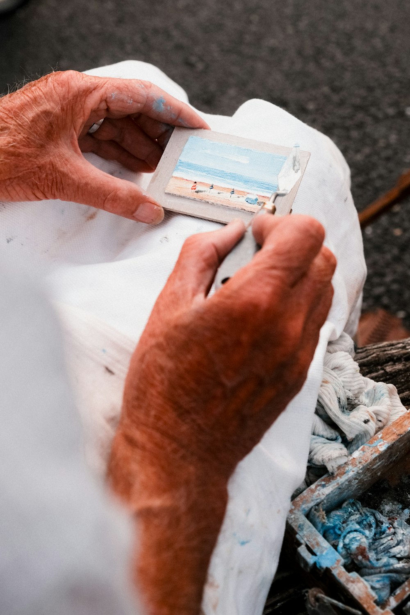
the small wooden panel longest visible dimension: 0.095 m
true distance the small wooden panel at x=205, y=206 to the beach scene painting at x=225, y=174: 0.027 m
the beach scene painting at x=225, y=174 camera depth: 0.502 m
